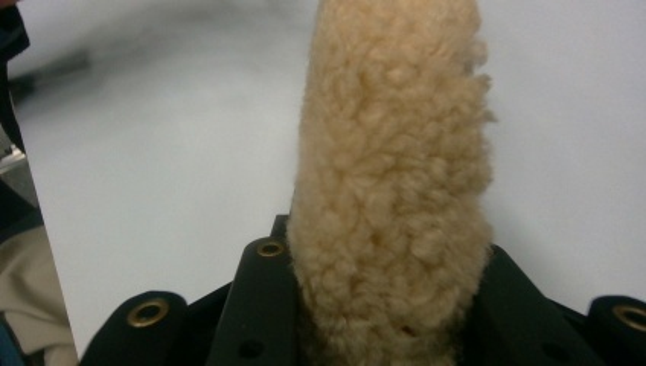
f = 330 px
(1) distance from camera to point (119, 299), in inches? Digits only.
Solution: 6.5
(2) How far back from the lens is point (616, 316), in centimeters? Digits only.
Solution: 6.1
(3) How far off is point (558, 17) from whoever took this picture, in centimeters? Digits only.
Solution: 24.4
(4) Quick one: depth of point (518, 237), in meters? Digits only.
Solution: 0.163
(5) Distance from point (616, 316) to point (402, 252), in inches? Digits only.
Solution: 1.6
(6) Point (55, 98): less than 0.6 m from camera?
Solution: Yes.
